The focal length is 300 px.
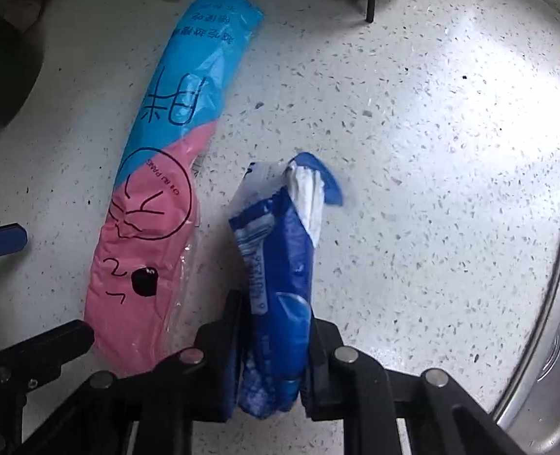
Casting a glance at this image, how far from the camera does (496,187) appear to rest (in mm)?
122

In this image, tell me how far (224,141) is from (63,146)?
0.119 meters

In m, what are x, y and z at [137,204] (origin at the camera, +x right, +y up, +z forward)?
(-0.060, 0.010, 0.114)

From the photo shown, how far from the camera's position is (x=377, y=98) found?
0.436 ft

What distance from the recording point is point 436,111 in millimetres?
129

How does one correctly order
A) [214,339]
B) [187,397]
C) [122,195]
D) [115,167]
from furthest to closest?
1. [115,167]
2. [122,195]
3. [214,339]
4. [187,397]

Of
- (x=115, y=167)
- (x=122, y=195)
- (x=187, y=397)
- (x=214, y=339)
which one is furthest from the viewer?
(x=115, y=167)

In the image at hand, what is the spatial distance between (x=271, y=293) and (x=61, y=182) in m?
0.163

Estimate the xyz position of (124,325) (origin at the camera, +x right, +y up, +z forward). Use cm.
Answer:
(-7.0, -4.5, 11.6)

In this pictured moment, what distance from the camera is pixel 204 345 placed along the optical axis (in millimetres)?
81

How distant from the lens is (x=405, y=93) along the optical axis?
0.431ft

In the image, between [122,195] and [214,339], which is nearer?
[214,339]

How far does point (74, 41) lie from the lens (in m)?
0.165

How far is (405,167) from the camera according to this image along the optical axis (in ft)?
0.422

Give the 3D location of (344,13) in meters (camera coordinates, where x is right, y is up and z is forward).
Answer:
(0.040, 0.126, 0.140)

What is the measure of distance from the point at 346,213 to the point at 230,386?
0.089 metres

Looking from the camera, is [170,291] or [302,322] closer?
[302,322]

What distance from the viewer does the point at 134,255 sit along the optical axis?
4.59 inches

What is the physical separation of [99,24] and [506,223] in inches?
12.14

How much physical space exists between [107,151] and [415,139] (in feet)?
0.551

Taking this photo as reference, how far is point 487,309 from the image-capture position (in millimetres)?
117

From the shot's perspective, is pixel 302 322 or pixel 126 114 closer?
pixel 302 322

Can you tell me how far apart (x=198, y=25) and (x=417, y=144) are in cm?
12.6
